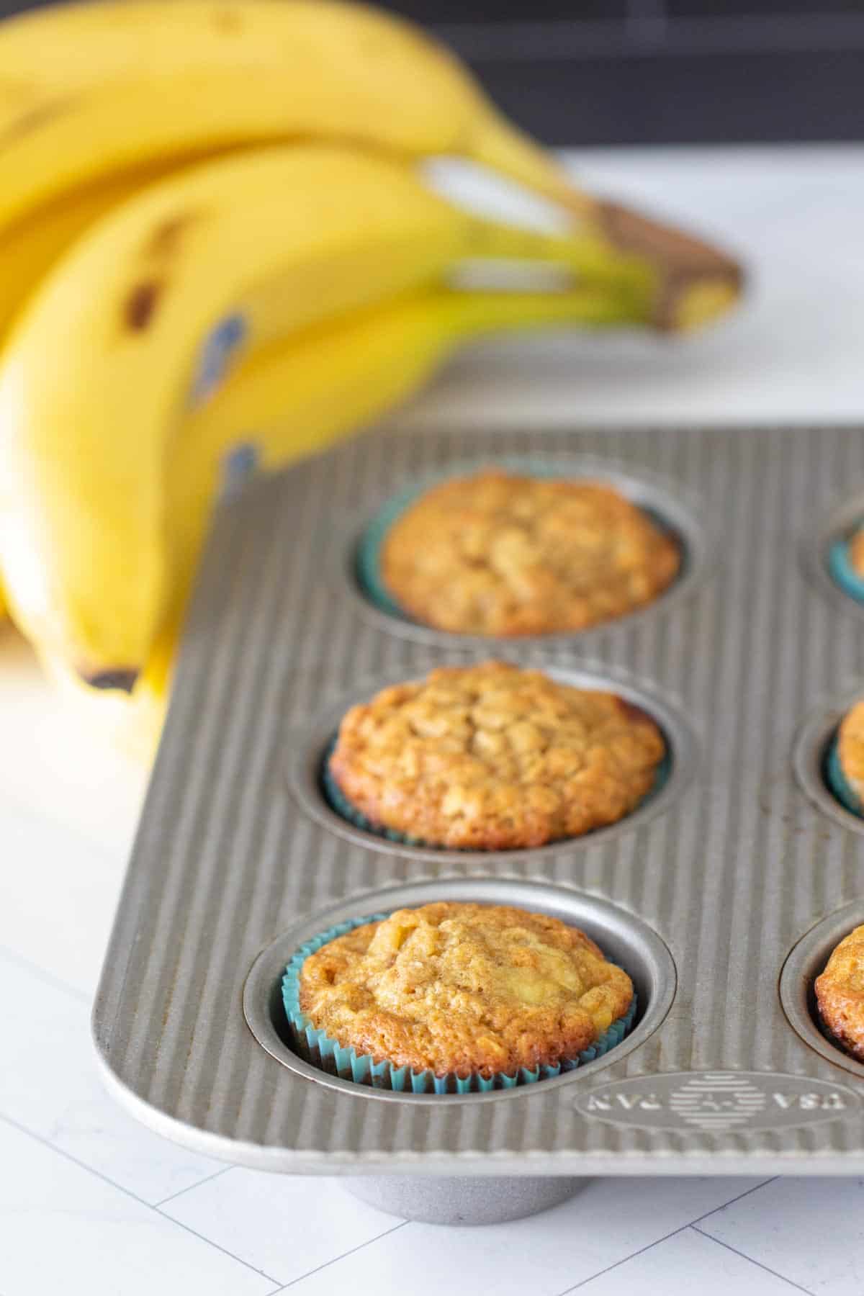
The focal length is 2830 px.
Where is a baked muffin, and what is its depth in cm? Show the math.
Position in the image: (495, 757)
Opposite edges: (329, 759), (664, 754)
Apparent size = √((664 - 329)² + (759 - 754)²) = 335 px
Physical size ≈ 6.7 cm
Distance from the camera = focal length · physical size / apparent size = 2830 · 6.7 / 335 = 56.6 cm
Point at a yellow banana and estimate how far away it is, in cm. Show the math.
Position in the image: (311, 419)
Opposite edges: (52, 673), (591, 289)
Apparent size = √((591 - 52)² + (673 - 289)²) = 662 px
Physical size ≈ 17.5 cm
Distance from the camera = focal length · physical size / apparent size = 2830 · 17.5 / 662 = 74.8 cm
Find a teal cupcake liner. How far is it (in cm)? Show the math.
Position in the image: (407, 1075)
Opposite edges: (285, 1015), (601, 1056)
Apparent size = √((601 - 285)² + (1056 - 1015)²) = 319 px
Physical size ≈ 5.7 cm
Distance from the camera = focal length · physical size / apparent size = 2830 · 5.7 / 319 = 50.6 cm
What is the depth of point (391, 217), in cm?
73.3
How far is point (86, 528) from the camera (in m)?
0.618
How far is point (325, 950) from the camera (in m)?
0.528
